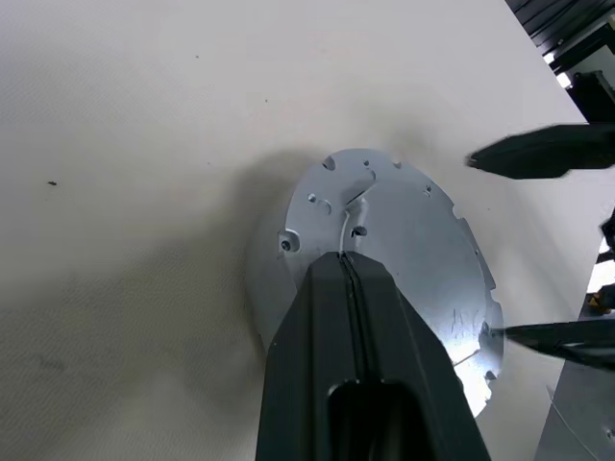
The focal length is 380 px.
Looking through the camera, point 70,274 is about 98 millimeters away.
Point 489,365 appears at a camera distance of 125 millimeters.
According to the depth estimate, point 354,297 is 73 millimeters from the camera.
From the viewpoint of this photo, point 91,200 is 108 millimeters away.
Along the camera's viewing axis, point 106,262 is 104 millimeters out.
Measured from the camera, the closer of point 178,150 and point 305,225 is point 305,225.
